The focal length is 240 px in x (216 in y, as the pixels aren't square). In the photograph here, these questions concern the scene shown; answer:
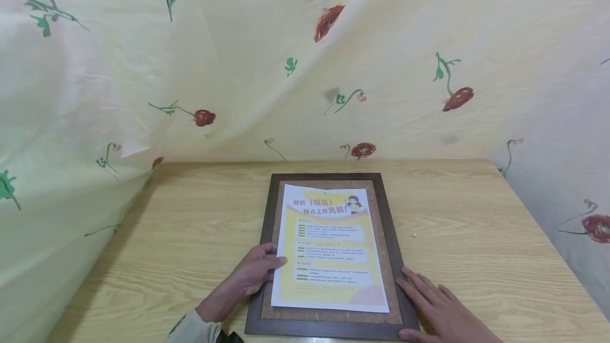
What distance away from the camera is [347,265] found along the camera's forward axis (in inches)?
19.02

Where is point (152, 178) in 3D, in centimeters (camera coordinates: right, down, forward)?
(-45.1, 2.4, 69.1)

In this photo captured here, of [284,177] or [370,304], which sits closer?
[370,304]

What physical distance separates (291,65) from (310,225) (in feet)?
1.249

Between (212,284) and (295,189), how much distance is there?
290 mm

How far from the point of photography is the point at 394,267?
47.3 centimetres

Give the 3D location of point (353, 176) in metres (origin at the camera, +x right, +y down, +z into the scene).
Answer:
(0.134, 0.015, 0.649)

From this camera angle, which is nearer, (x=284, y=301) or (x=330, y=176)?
(x=284, y=301)

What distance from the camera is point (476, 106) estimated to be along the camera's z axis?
0.533m

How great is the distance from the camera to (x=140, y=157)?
0.571 m

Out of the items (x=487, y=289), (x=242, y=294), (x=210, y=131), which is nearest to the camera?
(x=242, y=294)

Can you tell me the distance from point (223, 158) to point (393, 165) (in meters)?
0.512

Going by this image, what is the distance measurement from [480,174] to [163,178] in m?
0.887

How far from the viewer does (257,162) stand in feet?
2.422

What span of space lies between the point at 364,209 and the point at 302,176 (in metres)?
0.193

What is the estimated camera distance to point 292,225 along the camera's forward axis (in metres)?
0.537

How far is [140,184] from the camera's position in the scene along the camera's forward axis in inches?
25.74

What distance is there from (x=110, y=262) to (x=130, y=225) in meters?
0.098

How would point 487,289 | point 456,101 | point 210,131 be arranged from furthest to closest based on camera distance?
point 210,131 > point 456,101 > point 487,289

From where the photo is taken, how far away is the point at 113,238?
568 mm

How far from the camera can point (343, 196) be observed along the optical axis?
603mm

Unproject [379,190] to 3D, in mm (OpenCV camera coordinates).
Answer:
(189, 55, 604)
